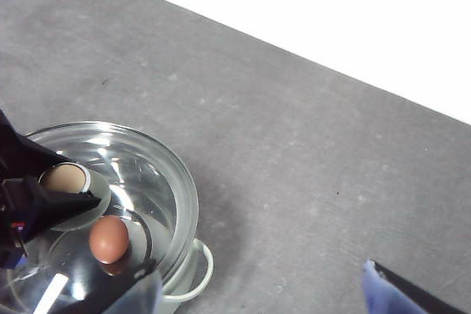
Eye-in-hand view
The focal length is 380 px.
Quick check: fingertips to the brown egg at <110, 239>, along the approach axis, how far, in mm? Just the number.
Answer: 268
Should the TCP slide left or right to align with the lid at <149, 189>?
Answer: left
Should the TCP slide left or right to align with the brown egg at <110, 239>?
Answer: left
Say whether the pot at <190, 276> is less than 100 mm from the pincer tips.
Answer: no
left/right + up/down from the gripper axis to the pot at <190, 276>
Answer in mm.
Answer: left 82; down 169
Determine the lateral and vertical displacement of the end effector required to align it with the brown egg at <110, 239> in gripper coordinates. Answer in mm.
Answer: left 173; down 129
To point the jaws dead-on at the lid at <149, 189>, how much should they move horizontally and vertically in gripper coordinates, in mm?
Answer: left 143; down 92
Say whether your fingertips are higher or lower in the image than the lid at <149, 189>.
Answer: lower
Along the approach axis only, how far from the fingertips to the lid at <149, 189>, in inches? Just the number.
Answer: 13.1
